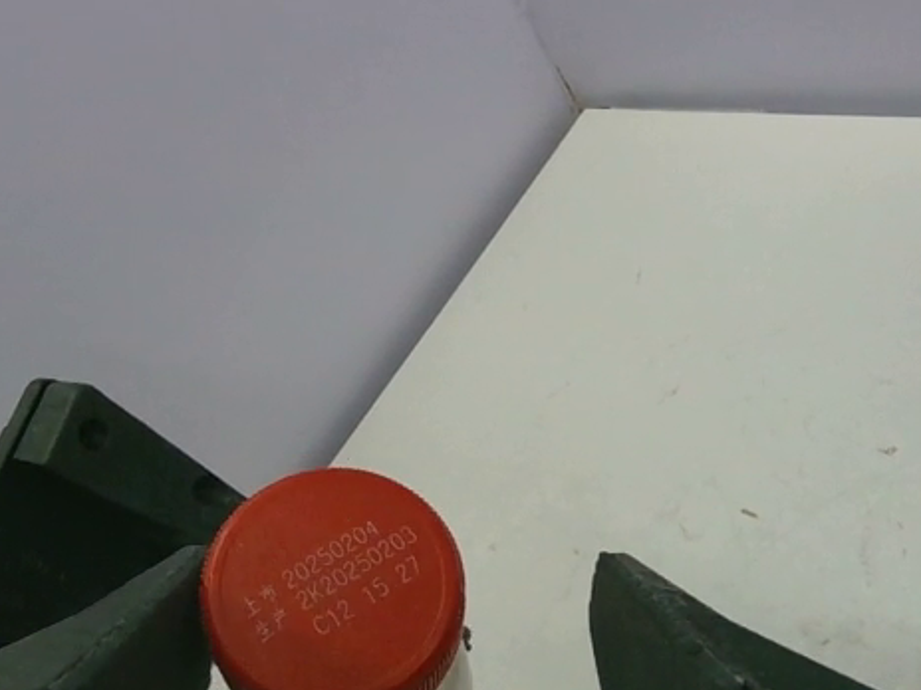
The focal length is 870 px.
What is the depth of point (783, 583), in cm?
53.3
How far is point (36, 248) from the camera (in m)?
0.625
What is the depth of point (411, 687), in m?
0.120
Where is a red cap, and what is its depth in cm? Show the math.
Position in the image: (330, 585)
Edge pixels: (203, 605), (463, 605)
Size in the image = 463 - 203 = 260 px
Physical size ~ 3.7 cm
Distance from the camera = focal length * physical size / size in the image = 870 * 3.7 / 260 = 12.4 cm
